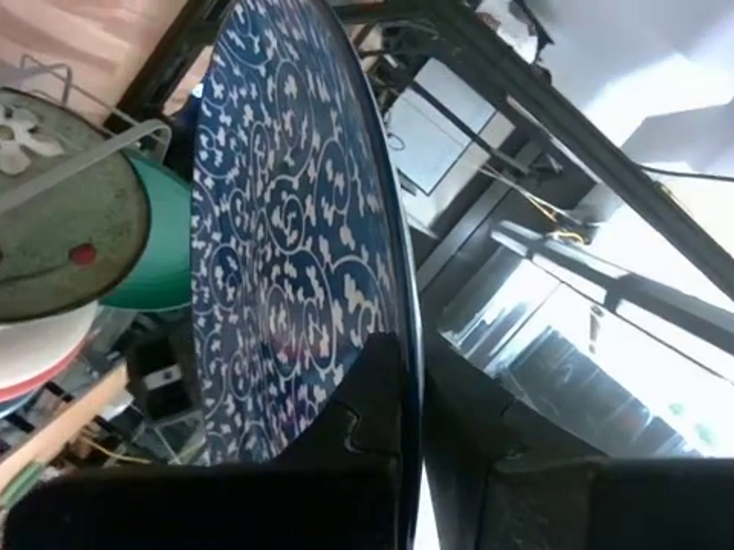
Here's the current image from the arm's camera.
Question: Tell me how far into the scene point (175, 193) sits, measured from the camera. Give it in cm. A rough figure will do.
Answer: Point (175, 193) sits about 49 centimeters away.

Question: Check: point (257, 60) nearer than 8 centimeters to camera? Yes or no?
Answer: no

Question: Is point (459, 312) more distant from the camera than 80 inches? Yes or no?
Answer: yes

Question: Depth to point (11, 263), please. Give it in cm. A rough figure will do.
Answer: Roughly 34 centimeters from the viewpoint.

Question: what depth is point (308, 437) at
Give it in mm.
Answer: Approximately 64 millimeters.

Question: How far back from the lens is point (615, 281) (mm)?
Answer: 2167 millimeters from the camera.

